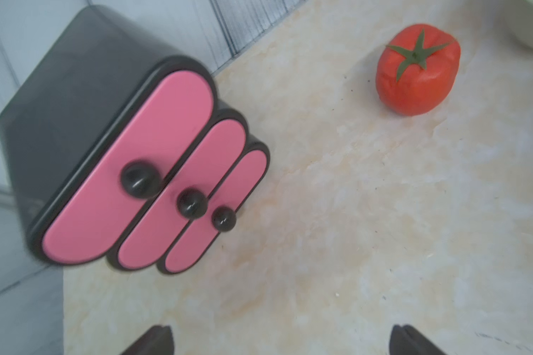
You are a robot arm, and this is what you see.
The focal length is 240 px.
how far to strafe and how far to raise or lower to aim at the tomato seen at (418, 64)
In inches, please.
right by 5.2 inches, up by 3.5 inches
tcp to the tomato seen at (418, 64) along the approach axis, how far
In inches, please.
7.1 inches
